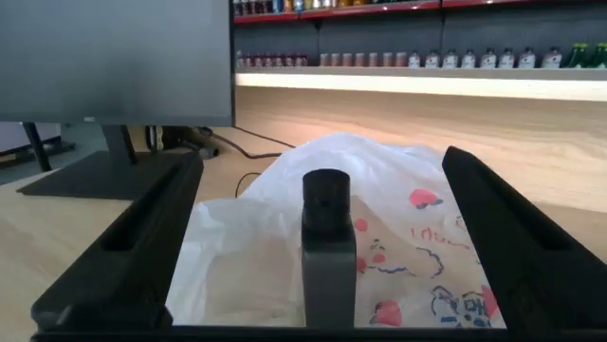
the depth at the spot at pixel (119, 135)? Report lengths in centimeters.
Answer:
Approx. 57.7 centimeters
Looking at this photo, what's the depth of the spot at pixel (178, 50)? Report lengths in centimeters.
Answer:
Approx. 49.0 centimeters
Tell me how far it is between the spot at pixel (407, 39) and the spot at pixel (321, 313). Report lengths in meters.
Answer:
Approx. 1.890 meters
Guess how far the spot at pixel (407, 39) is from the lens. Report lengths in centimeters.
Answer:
Approx. 178.2 centimeters
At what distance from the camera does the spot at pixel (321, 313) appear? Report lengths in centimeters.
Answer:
Approx. 20.0 centimeters
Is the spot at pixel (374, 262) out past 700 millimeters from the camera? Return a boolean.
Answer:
False
